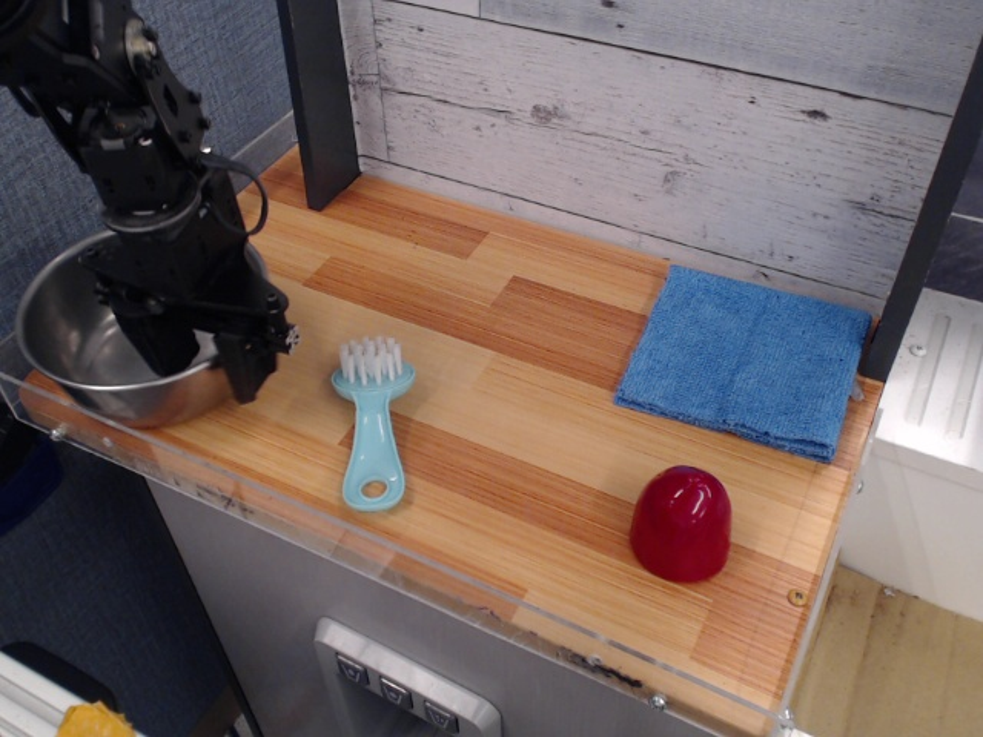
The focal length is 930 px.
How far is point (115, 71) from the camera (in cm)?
30.4
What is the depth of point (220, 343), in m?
0.409
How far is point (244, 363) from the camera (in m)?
0.415
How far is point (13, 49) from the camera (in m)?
0.268
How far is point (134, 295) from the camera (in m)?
0.421
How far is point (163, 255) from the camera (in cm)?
38.0
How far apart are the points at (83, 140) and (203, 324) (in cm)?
10.4
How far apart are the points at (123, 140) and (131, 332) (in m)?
0.116
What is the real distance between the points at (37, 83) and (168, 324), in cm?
15.9
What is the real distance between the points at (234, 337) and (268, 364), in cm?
4.8
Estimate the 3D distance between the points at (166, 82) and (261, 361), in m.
0.147
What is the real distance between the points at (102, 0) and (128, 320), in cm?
16.4
